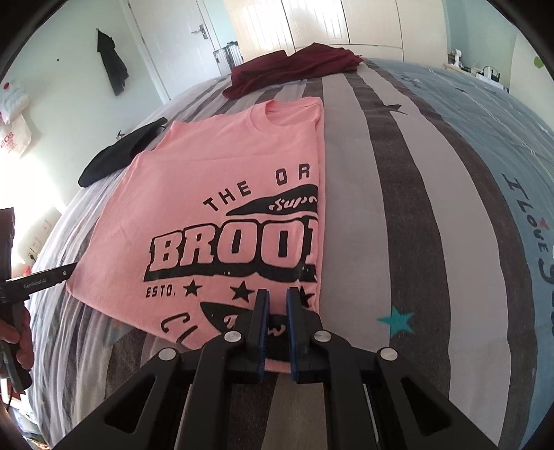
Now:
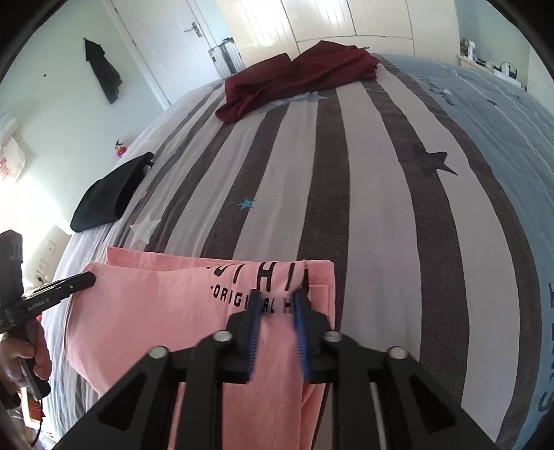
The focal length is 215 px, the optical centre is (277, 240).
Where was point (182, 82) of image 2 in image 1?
[184, 81]
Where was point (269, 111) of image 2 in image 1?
[266, 90]
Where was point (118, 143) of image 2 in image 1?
[120, 133]
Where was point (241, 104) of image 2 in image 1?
[244, 85]
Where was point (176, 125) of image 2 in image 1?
[184, 105]
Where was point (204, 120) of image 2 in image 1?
[211, 99]
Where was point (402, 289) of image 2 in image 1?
[359, 158]
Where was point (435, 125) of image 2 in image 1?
[396, 95]
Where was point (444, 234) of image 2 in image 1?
[391, 138]
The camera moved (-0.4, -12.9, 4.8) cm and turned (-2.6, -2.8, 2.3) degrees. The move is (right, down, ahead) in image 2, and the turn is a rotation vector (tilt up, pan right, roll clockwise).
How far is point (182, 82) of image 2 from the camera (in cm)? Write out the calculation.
In image 1: (184, 81)
Lens distortion: too large to triangulate
Depth ~ 166.6 cm
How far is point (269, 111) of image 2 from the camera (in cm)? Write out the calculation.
In image 1: (266, 90)
Lens distortion: too large to triangulate
Depth ~ 36.4 cm
